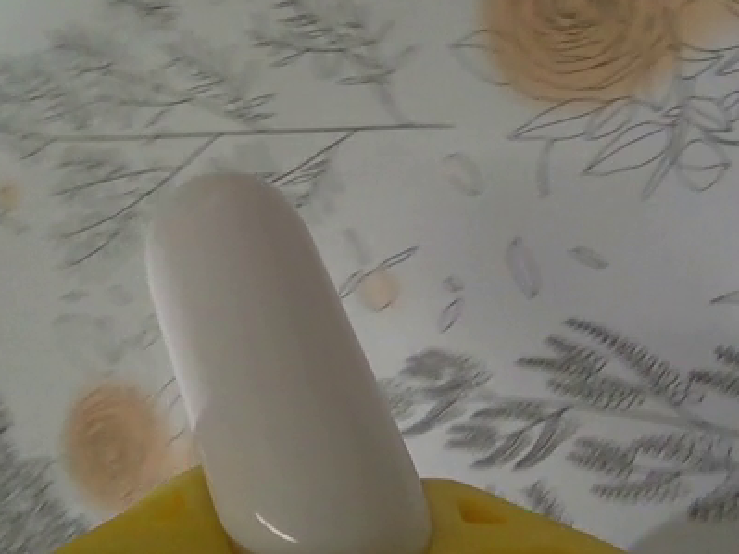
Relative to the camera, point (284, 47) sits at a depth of 18.1 centimetres.
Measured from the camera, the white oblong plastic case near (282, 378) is 7.4 centimetres away.
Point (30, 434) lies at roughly 22.5 centimetres from the camera.
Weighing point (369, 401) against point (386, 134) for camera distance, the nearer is point (369, 401).
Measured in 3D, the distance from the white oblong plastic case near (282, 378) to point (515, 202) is 9.9 centimetres.
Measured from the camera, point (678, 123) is 14.6 centimetres away.
